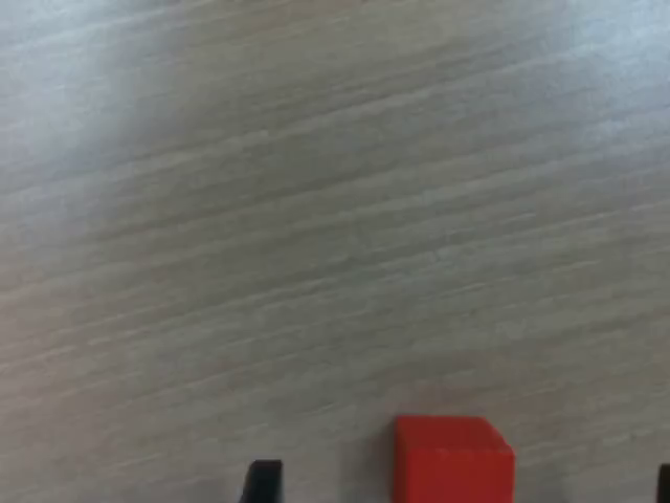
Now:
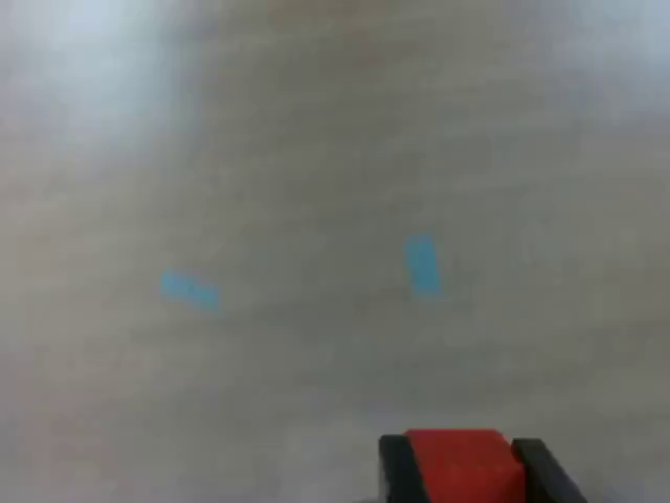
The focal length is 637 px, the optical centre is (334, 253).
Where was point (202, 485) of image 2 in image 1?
out of view
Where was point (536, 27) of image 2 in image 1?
[541, 138]
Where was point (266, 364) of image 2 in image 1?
out of view
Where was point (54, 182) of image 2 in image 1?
out of view
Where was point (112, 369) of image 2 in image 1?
out of view
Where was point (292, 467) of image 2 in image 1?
out of view
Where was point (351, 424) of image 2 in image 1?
out of view
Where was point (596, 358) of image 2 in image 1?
out of view
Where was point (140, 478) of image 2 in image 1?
out of view
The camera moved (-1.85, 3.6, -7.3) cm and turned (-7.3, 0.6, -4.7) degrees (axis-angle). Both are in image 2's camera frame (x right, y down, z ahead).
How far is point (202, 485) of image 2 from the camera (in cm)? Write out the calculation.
Match in image 1: out of view, so can't triangulate
Depth ≈ 27.4 cm
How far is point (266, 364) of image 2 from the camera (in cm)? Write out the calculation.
Match in image 1: out of view, so can't triangulate
Depth ≈ 26.3 cm
